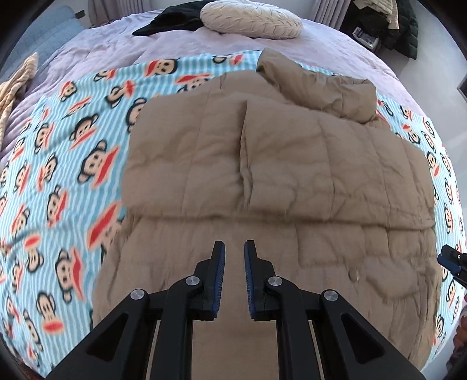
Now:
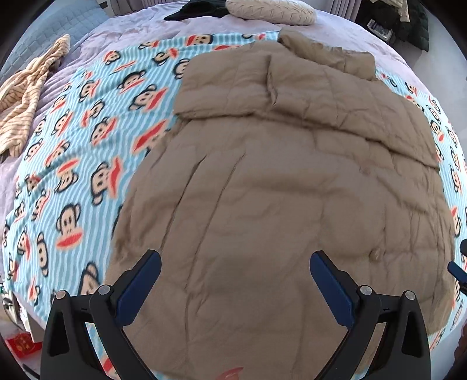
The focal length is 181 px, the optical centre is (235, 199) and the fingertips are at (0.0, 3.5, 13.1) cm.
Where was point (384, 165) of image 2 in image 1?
[378, 252]
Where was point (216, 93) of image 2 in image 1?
[170, 183]
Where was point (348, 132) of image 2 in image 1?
[342, 222]
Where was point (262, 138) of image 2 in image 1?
[231, 258]
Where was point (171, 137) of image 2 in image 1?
[124, 238]
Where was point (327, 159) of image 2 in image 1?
[312, 278]
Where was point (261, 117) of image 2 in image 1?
[230, 219]
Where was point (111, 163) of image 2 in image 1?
[70, 254]
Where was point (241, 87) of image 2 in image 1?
[204, 166]
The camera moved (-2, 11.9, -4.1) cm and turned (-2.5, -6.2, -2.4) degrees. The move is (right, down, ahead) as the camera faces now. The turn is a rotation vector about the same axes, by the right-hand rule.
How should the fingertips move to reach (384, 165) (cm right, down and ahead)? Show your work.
Match in image 1: (378, 252)
Lens distortion: too large to triangulate
Estimated depth ≈ 19.1 cm
Right of the camera ≈ 21.6 cm
Down from the camera ≈ -5.0 cm
Offset = (right, down, depth) - fingertips = (21.6, -5.0, 19.1) - (0.0, 3.5, 13.1) = (21.6, -8.5, 6.0) cm
Is that point where the fingertips would close? no
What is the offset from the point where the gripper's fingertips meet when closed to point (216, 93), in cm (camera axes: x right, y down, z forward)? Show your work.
Match in image 1: (170, 183)
Lens distortion: too large to triangulate
Estimated depth ≈ 22.2 cm
Right of the camera ≈ -2.6 cm
Down from the camera ≈ -14.9 cm
Offset = (right, down, depth) - fingertips = (-2.6, -14.9, 22.2) - (0.0, 3.5, 13.1) = (-2.6, -18.4, 9.1) cm
Is that point where the fingertips would close? no
